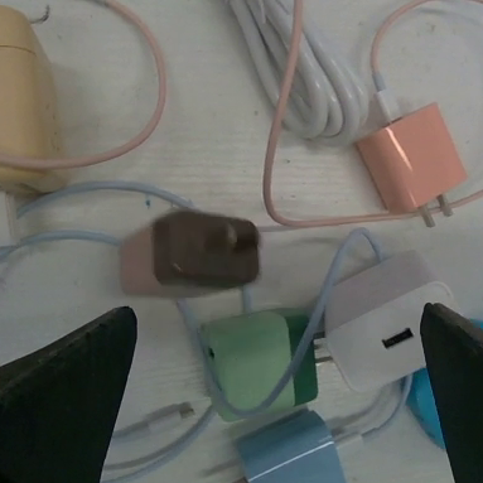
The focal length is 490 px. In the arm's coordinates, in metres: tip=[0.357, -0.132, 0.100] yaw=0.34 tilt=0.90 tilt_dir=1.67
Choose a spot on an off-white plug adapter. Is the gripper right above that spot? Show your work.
Off-white plug adapter: pixel (372, 315)
Spot straight below the gripper: (230, 286)
Offset right in the picture ≈ 0.047 m
Offset up in the picture ≈ -0.007 m
Picture right, in the arm's axes = (cos(yaw), sin(yaw)) = (cos(0.34), sin(0.34)) = (0.943, 0.333)
Picture up, in the arm's axes = (-sin(yaw), cos(yaw)) = (-0.333, 0.943)
Move = offset right × picture right + offset up × picture up = 0.047 × (0.943, 0.333) + (-0.007) × (-0.333, 0.943) = (0.047, 0.009) m
Goal = tip + move = (0.357, -0.132) + (0.047, 0.009) = (0.404, -0.123) m
Length of the move = √(0.047² + 0.009²) = 0.048 m
Lined up (within 0.02 m)? 0.048 ≥ 0.02, so no
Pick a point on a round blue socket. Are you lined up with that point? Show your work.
Round blue socket: pixel (420, 402)
Spot straight below the gripper: (230, 286)
Offset right in the picture ≈ 0.096 m
Offset up in the picture ≈ -0.059 m
Picture right, in the arm's axes = (cos(yaw), sin(yaw)) = (cos(0.34), sin(0.34)) = (0.943, 0.333)
Picture up, in the arm's axes = (-sin(yaw), cos(yaw)) = (-0.333, 0.943)
Move = offset right × picture right + offset up × picture up = 0.096 × (0.943, 0.333) + (-0.059) × (-0.333, 0.943) = (0.110, -0.024) m
Goal = tip + move = (0.357, -0.132) + (0.110, -0.024) = (0.467, -0.156) m
Length of the move = √(0.110² + (-0.024)²) = 0.113 m
Lined up (within 0.02 m)? 0.113 ≥ 0.02, so no
